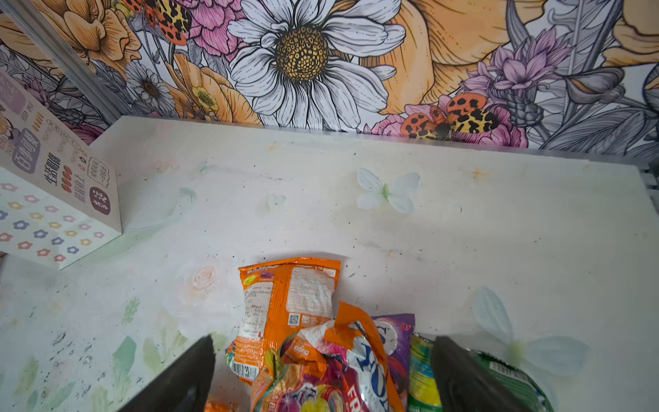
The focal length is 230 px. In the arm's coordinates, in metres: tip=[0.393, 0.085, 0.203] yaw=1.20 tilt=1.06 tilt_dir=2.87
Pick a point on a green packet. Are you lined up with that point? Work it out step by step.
Green packet: at (419, 364)
Spot straight below the gripper: (343, 366)
Offset right in the image ≈ 0.073 m
Offset up in the image ≈ 0.005 m
Image right, in the arm's axes = (cos(yaw), sin(yaw)) = (cos(1.20), sin(1.20)) = (0.362, 0.932)
Image up, in the arm's axes = (-sin(yaw), cos(yaw)) = (-0.932, 0.362)
Move = offset right × image right + offset up × image up = 0.073 × (0.362, 0.932) + 0.005 × (-0.932, 0.362) = (0.022, 0.070) m
Target = tip + move = (0.393, 0.085) + (0.022, 0.070) = (0.415, 0.155) m
Length of the move = √(0.022² + 0.070²) = 0.073 m
Lined up (within 0.02 m)? 0.073 ≥ 0.02, so no
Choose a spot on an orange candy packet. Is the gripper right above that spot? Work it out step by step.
Orange candy packet: at (289, 288)
Spot straight below the gripper: (343, 366)
Offset right in the image ≈ -0.062 m
Offset up in the image ≈ 0.076 m
Image right, in the arm's axes = (cos(yaw), sin(yaw)) = (cos(1.20), sin(1.20)) = (0.362, 0.932)
Image up, in the arm's axes = (-sin(yaw), cos(yaw)) = (-0.932, 0.362)
Move = offset right × image right + offset up × image up = -0.062 × (0.362, 0.932) + 0.076 × (-0.932, 0.362) = (-0.093, -0.030) m
Target = tip + move = (0.393, 0.085) + (-0.093, -0.030) = (0.300, 0.055) m
Length of the move = √((-0.093)² + (-0.030)²) = 0.098 m
Lined up (within 0.02 m)? 0.098 ≥ 0.02, so no
